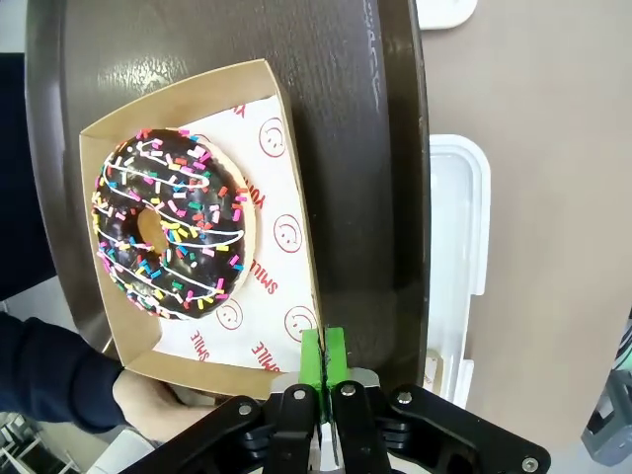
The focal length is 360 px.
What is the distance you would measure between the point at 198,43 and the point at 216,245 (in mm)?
107

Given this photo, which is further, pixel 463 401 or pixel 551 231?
pixel 463 401

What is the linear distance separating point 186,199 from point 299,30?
93 mm

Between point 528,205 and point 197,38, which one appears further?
point 528,205

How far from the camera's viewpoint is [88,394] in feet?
0.892

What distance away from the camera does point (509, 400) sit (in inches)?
17.38

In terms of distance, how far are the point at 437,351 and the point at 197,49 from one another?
42.8 cm

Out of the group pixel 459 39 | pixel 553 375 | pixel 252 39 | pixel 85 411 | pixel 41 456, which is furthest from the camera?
pixel 41 456

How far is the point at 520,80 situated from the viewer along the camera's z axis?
1.030 ft

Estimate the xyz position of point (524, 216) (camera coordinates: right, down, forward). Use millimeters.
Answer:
(240, -29, 361)

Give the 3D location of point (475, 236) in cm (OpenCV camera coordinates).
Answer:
(17.4, -0.6, 36.1)

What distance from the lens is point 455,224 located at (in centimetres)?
37.9

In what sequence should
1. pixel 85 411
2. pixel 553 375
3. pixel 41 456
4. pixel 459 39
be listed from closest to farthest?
pixel 85 411, pixel 459 39, pixel 553 375, pixel 41 456

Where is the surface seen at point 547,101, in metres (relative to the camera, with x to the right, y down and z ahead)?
(0.255, -0.154, 0.312)

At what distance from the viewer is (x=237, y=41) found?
0.156 meters

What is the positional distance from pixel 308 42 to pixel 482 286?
1.081 ft

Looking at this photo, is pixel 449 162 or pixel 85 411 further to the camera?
pixel 449 162

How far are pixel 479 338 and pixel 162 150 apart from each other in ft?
1.407

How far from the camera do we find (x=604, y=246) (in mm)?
339

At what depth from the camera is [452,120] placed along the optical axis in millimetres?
350

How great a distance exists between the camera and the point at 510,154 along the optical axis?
344mm

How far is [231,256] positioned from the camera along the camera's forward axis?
0.158m

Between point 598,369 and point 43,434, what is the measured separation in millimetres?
5701
